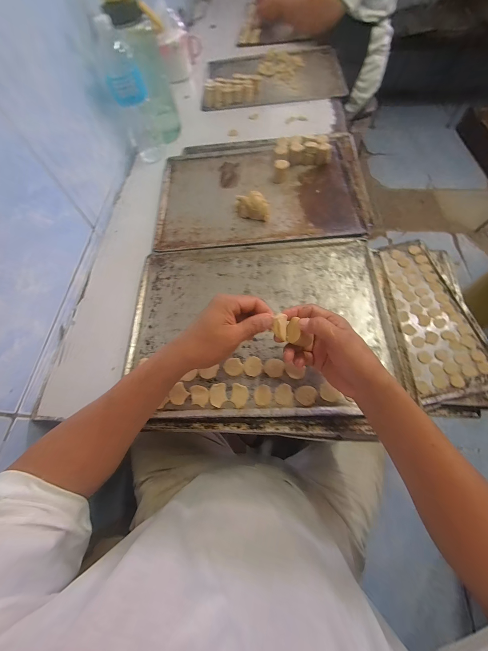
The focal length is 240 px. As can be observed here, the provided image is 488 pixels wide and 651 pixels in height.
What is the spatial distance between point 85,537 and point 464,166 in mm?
2439

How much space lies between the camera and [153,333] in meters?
0.447

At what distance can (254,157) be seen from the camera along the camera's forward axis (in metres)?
0.629

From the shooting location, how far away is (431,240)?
137.7 centimetres

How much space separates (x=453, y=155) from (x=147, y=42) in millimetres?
2049

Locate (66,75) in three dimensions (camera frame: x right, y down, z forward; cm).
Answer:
(-35.1, -49.4, 48.1)

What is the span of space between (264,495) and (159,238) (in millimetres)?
526

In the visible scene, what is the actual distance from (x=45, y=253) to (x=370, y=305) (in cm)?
59.4

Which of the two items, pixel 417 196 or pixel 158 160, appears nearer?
pixel 158 160

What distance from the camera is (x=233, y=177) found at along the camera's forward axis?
0.613 metres

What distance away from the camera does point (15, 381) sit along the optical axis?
1.282 feet

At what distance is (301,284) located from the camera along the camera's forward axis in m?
0.461

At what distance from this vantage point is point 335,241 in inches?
18.90

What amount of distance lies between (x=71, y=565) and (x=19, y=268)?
42.5 cm

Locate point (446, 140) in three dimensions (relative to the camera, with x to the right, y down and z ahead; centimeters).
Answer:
(149.7, -136.7, 179.7)

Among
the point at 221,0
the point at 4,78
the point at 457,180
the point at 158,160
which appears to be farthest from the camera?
the point at 457,180

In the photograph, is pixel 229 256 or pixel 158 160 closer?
pixel 229 256

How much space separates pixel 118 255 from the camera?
59.0 cm

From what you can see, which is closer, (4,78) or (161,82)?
(4,78)

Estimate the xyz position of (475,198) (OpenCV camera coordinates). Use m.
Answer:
(1.388, -0.764, 1.458)

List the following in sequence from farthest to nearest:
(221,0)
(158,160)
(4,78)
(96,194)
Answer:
1. (221,0)
2. (158,160)
3. (96,194)
4. (4,78)

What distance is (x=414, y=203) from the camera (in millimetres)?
1664

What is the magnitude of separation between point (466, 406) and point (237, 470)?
1.821ft
